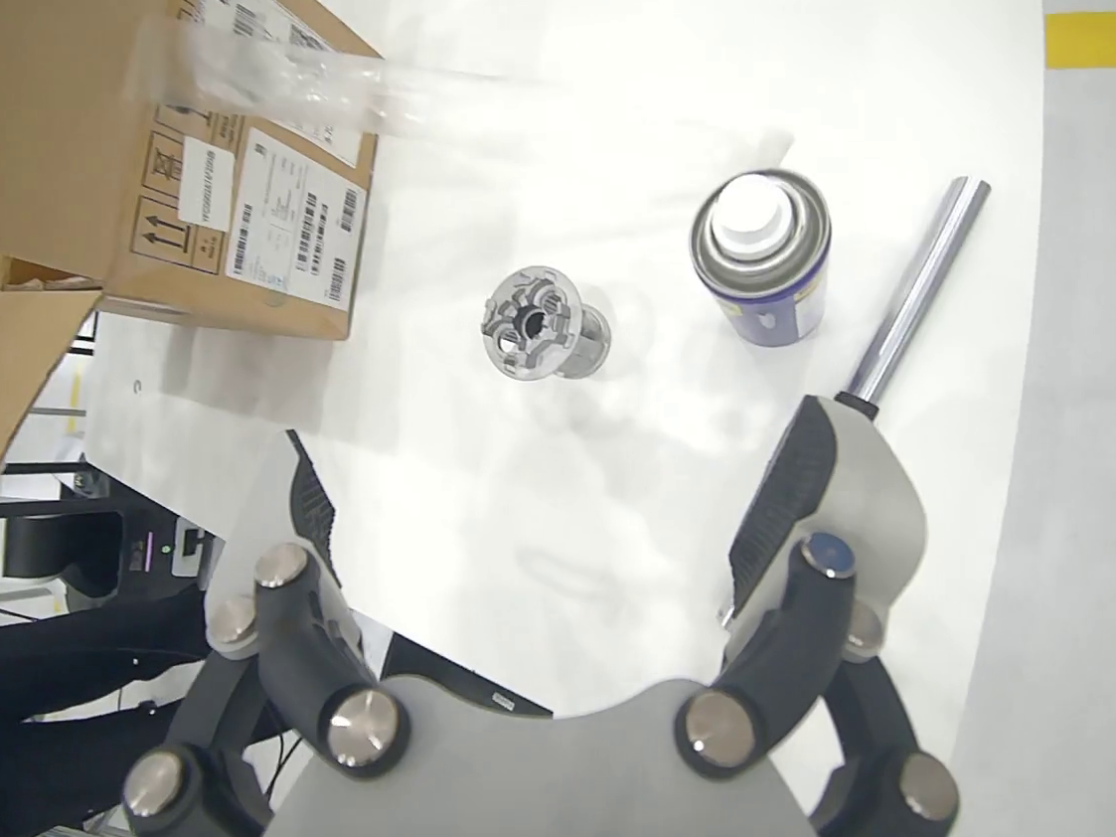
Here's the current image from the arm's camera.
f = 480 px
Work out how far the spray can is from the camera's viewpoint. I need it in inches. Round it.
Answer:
6
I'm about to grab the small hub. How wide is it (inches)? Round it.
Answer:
3
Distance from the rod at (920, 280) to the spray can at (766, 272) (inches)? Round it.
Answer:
4
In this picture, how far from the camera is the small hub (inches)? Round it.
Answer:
9
